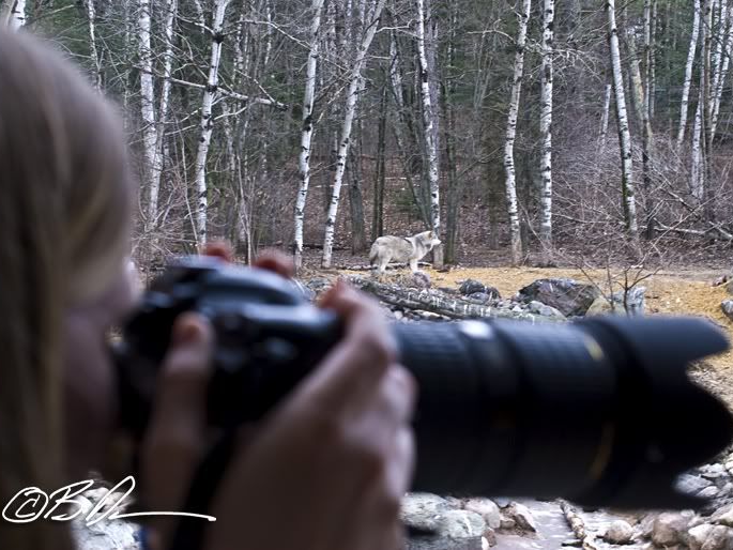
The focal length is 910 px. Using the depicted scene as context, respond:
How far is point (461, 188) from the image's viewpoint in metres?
19.2

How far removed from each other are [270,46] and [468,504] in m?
11.0

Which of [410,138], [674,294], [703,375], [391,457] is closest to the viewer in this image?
[391,457]

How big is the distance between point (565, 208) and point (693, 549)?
1123cm

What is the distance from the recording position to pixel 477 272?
14.6 m

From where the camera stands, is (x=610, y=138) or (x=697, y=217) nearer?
(x=697, y=217)

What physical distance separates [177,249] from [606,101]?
12855 mm

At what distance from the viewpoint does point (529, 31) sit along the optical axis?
1933cm

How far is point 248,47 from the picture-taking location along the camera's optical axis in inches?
583

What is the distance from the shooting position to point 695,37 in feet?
62.7

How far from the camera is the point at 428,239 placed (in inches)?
602

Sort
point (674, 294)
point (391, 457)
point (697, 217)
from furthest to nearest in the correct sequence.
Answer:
point (697, 217) > point (674, 294) > point (391, 457)

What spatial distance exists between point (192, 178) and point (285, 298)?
1379cm

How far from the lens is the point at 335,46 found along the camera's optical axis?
636 inches

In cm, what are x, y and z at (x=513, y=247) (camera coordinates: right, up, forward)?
(260, 48, 1621)

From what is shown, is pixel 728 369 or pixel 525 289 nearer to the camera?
pixel 728 369

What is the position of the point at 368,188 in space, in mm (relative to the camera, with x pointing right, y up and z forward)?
(53, 2122, 22500)

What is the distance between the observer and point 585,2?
20496 mm

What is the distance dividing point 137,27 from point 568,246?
25.7 feet

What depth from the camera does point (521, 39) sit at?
15794 millimetres

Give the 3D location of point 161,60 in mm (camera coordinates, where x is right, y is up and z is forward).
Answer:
(-3075, 3211, 13685)

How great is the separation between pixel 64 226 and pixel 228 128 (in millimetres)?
13938

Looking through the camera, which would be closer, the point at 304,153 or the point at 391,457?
the point at 391,457
